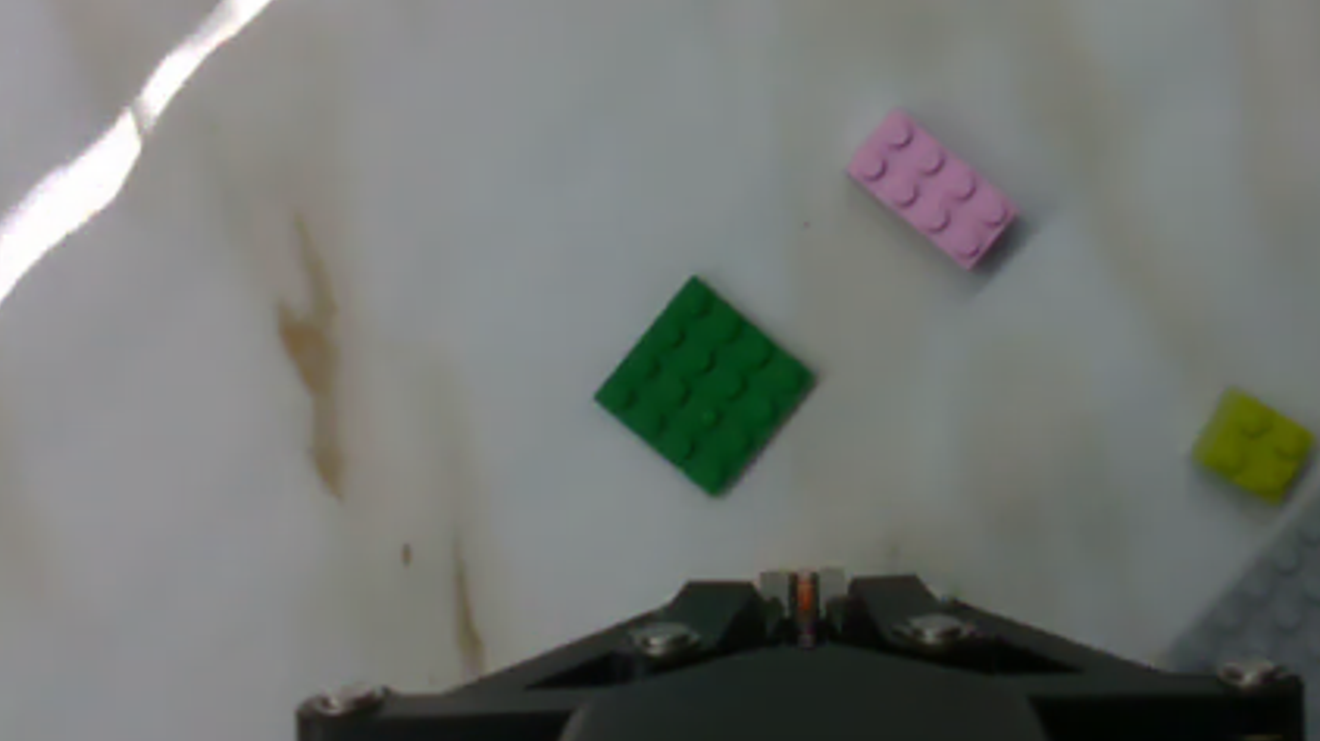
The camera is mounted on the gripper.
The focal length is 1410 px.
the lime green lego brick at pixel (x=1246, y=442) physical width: 1.9cm
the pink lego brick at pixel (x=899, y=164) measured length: 3.1cm
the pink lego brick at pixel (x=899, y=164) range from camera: 27.7cm
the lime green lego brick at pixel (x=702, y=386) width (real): 3.2cm
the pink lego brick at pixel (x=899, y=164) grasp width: 1.5cm
